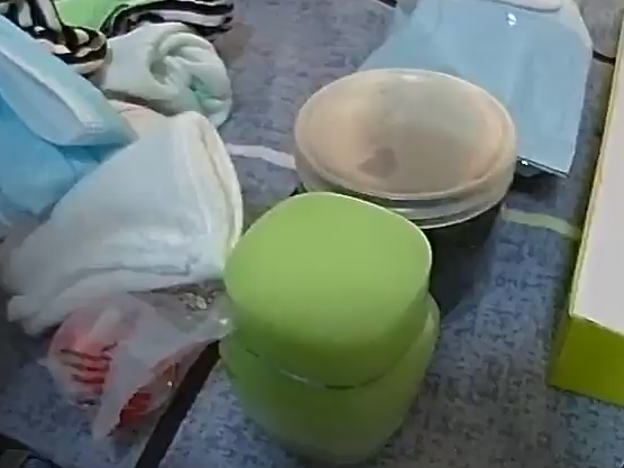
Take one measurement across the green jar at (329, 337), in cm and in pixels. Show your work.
Physical span ~ 7.3 cm
Endpoints: (326, 461), (334, 194)
Span in pixels = sqrt((334 - 326)**2 + (461 - 194)**2) = 267 px
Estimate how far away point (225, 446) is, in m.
0.199
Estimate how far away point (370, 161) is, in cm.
19.8
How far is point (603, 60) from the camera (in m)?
0.351
